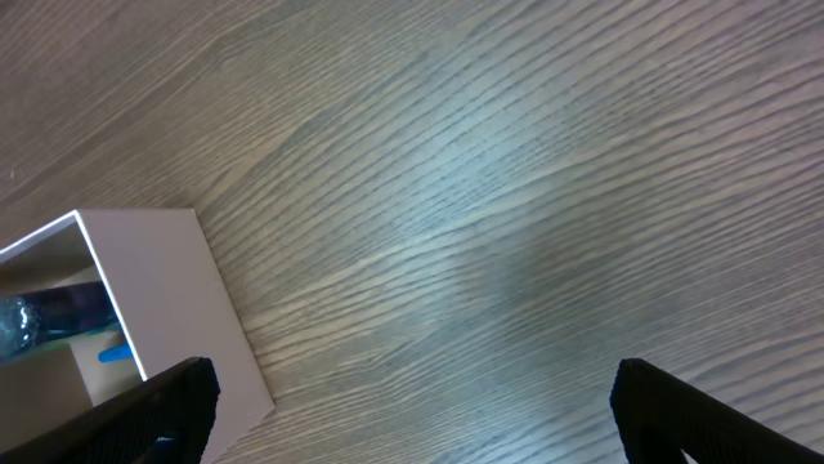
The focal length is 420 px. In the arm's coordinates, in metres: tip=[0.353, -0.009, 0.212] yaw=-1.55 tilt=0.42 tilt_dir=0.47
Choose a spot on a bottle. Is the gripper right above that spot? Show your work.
Bottle: pixel (49, 315)
Going straight down, the gripper lands at: (466, 262)
Offset right in the image ≈ -0.288 m
Offset up in the image ≈ -0.036 m
Image right, in the arm's axes = (cos(yaw), sin(yaw)) = (cos(-1.55), sin(-1.55)) = (0.021, -1.000)
Image up, in the arm's axes = (-sin(yaw), cos(yaw)) = (1.000, 0.021)
Move = offset right × image right + offset up × image up = -0.288 × (0.021, -1.000) + (-0.036) × (1.000, 0.021) = (-0.042, 0.287) m
Target = tip + move = (0.353, -0.009) + (-0.042, 0.287) = (0.311, 0.278) m
Length of the move = √((-0.042)² + 0.287²) = 0.290 m
Lined up (within 0.02 m)? 0.290 ≥ 0.02, so no
